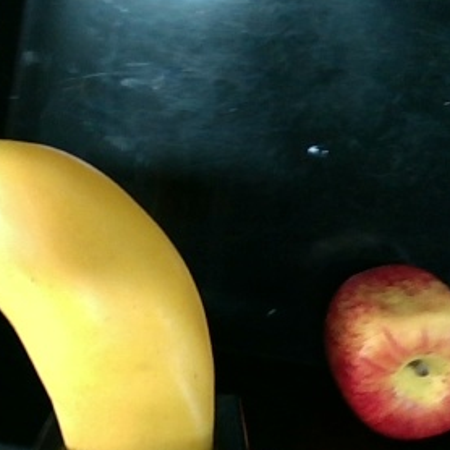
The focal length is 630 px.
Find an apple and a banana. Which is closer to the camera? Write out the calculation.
Apple: at (407, 350), depth ≈ 27.8 cm
Banana: at (89, 337), depth ≈ 12.3 cm
Comparison: 12.3 < 27.8
Closer to the camera: banana
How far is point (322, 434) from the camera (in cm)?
29.2
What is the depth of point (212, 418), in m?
0.135
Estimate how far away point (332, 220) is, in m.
0.316
